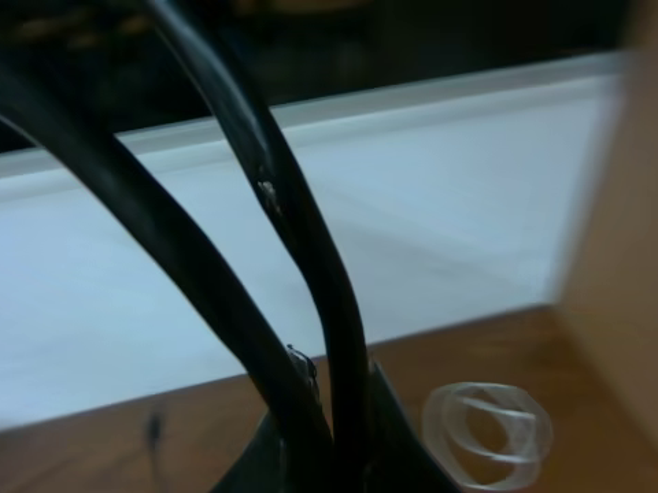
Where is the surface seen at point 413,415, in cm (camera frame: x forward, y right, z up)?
(60.3, 11.4, -22.9)

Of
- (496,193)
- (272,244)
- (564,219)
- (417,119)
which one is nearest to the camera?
(417,119)

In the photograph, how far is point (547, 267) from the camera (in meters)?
0.69

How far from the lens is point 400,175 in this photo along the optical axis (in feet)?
1.70

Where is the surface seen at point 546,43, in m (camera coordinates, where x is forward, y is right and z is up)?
(0.514, 0.253, 0.237)

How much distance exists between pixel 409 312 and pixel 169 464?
1.281 ft

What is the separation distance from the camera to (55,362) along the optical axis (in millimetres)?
557

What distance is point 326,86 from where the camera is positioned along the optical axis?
1.595ft

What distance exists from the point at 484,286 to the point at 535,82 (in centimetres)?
30.7

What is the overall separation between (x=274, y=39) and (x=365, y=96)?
11.1 cm

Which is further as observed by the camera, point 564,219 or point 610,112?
point 564,219

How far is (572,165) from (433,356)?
328 mm

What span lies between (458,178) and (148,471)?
540 mm

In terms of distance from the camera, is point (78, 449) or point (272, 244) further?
point (78, 449)

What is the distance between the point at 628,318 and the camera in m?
0.54

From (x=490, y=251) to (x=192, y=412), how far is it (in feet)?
1.58

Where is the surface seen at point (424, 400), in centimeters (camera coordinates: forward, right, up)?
(61.9, 13.3, -21.4)

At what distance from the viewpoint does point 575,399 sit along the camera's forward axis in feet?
1.98

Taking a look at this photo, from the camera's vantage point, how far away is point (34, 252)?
1.503ft

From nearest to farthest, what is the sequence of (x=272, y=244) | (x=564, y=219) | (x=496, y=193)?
(x=272, y=244) → (x=496, y=193) → (x=564, y=219)

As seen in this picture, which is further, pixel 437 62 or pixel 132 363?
pixel 132 363

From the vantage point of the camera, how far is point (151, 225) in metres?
0.06

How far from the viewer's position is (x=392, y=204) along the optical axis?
541mm
